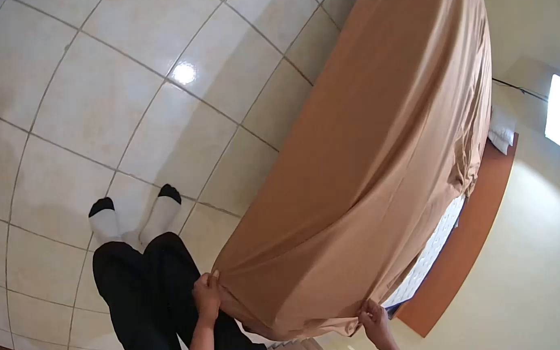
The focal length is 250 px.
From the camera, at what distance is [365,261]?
0.457 meters

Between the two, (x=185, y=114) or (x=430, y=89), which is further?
(x=185, y=114)

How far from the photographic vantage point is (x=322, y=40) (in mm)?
897

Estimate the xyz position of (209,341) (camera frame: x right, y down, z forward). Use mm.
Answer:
(-123, 302, 367)

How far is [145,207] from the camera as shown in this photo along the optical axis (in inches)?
27.03

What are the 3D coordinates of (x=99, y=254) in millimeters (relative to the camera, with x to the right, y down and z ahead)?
(-526, 229, 562)

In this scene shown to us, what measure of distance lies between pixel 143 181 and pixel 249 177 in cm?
41.8

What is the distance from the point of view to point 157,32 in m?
0.538

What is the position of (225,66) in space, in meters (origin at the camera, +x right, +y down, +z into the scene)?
(-0.163, -0.342, 0.716)

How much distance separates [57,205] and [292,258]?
0.682m

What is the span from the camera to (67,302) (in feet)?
1.894

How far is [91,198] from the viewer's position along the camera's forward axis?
1.872 feet

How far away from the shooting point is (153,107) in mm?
619

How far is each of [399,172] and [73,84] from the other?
82.0 cm

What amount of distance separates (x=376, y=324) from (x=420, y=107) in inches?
17.57

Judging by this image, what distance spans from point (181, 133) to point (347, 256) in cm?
57.5

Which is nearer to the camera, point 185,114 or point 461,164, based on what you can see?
point 185,114

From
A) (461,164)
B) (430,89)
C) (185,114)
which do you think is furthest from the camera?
(461,164)

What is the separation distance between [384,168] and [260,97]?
1.732 ft

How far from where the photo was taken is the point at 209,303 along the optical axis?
442mm

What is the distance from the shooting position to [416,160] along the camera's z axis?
461 millimetres

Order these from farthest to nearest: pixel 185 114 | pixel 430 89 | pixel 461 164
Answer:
pixel 461 164
pixel 185 114
pixel 430 89
